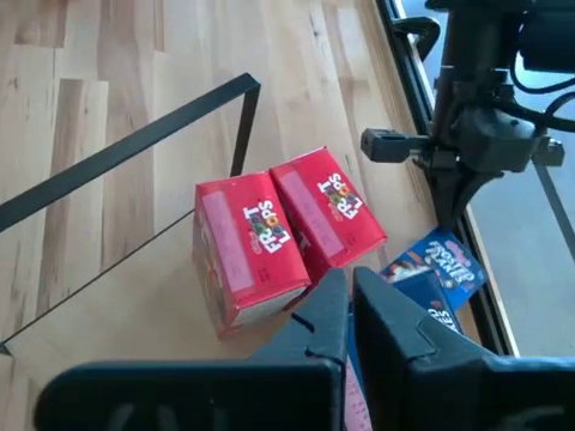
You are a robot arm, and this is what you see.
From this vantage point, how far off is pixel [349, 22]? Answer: 0.560 meters
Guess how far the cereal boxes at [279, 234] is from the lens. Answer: 0.213 meters
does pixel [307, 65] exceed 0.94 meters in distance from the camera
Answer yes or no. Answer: no
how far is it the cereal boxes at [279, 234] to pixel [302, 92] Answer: 0.317 meters
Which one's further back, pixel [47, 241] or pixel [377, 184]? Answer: pixel [377, 184]
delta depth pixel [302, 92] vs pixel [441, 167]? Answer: 0.129 meters
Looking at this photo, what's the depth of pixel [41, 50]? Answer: 0.422 meters
